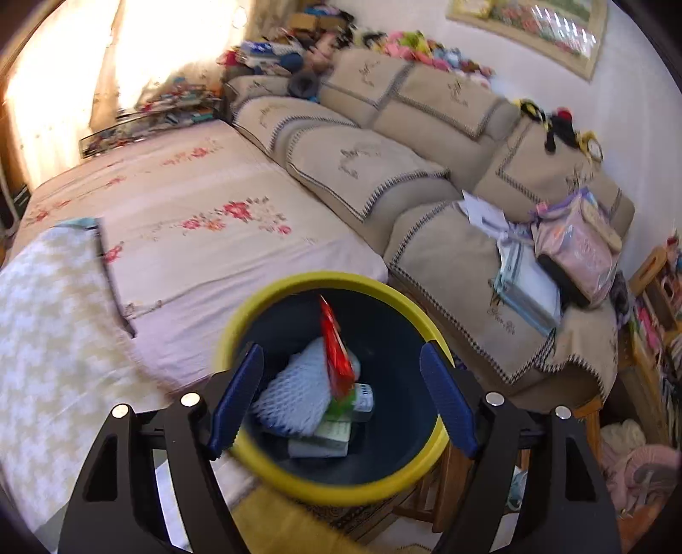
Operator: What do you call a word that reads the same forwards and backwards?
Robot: A word that reads the same in both directions is called a palindrome.
Operator: Is the point at x=218, y=210 farther from the camera than the yellow-rimmed bin at x=299, y=284? (Y/N)
Robot: Y
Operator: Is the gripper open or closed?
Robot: It's open.
Operator: Is the white foam netting at x=299, y=384 or is the point at x=284, y=102 the farther one from the camera?
Robot: point at x=284, y=102
Operator: how much farther is the point at x=258, y=220 compared to the point at x=423, y=440
Answer in millimetres. No need to be exact. Digits only.
Robot: 796
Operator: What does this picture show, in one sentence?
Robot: It shows a black gripper with blue pads in front of a round bin of discarded-looking items in a cluttered living room.
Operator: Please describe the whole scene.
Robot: A living room has a beige sofa along the wall, with stuffed toys along its top and papers and a pink bag on its seat. Beside it is a wide surface covered with a pale floral cloth, near a bright curtained window. In the foreground, a two-fingered gripper is over a dark, round bin with a yellow rim and some items inside.
